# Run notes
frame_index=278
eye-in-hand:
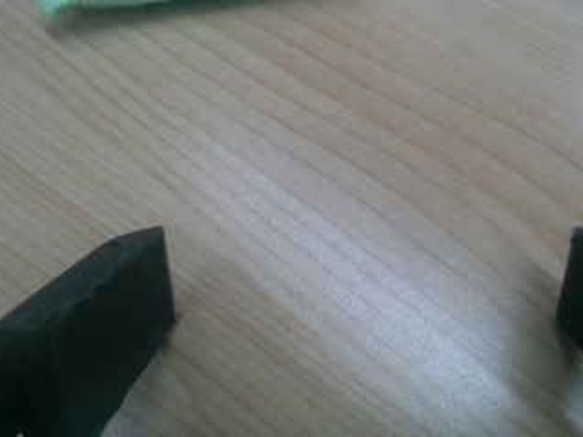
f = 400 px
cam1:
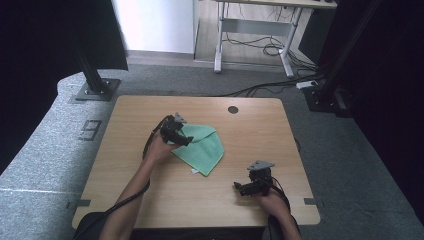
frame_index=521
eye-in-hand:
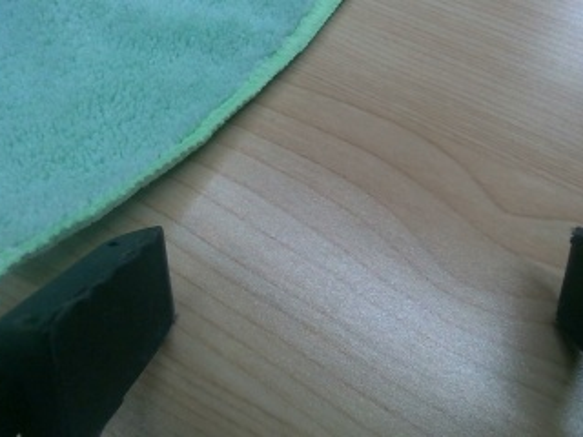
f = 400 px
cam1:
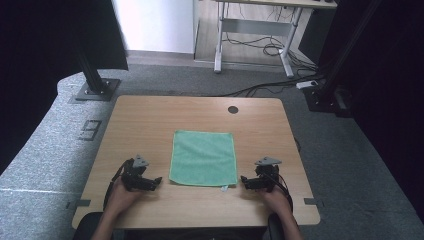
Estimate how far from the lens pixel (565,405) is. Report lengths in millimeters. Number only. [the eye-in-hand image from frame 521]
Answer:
82
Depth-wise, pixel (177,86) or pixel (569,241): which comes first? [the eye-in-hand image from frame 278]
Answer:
pixel (569,241)
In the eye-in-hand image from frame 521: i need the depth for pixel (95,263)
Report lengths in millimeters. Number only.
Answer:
71
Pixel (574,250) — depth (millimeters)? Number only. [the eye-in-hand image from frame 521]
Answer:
74
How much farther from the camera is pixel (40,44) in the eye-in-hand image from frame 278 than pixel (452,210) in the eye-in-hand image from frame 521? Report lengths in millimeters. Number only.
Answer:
43
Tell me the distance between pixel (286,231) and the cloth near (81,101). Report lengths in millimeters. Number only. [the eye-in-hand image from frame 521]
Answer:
82
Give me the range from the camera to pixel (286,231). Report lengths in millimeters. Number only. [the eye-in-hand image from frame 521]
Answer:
106
